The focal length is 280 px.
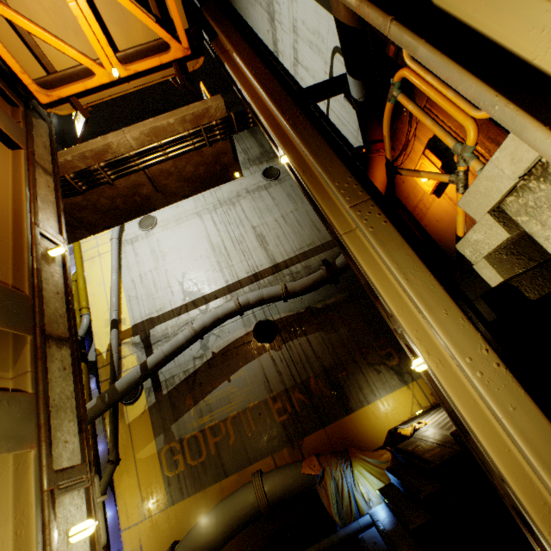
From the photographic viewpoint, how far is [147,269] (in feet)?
35.0

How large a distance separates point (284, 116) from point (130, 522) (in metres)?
10.2

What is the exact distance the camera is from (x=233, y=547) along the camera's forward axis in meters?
6.95

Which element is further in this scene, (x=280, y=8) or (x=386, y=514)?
(x=280, y=8)

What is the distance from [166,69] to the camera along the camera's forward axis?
485 centimetres

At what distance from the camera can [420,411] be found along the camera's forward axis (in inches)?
303

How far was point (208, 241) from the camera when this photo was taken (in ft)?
36.0

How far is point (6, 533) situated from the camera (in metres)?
2.00

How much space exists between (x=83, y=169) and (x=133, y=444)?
7586 mm

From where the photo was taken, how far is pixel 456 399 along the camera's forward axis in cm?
215

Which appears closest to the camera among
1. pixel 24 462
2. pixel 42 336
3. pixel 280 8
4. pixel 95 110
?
pixel 24 462

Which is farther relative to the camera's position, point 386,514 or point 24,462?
point 386,514

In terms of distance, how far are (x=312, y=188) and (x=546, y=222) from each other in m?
2.03

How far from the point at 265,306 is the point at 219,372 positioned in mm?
2608

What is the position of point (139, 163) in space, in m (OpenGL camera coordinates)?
(-2.80, 2.31, -5.66)

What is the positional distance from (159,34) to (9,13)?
69.5 inches

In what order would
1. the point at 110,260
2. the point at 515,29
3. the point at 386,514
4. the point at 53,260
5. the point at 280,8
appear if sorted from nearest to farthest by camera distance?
the point at 515,29, the point at 53,260, the point at 386,514, the point at 280,8, the point at 110,260

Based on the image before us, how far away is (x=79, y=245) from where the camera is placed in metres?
11.1

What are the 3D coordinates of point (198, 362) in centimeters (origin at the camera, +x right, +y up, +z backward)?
(-251, -285, -898)

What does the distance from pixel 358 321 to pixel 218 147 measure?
6630 mm

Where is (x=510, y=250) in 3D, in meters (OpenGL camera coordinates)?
(2.03, 0.22, -2.39)

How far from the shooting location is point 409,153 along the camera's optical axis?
542 cm

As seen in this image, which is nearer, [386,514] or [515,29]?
[515,29]
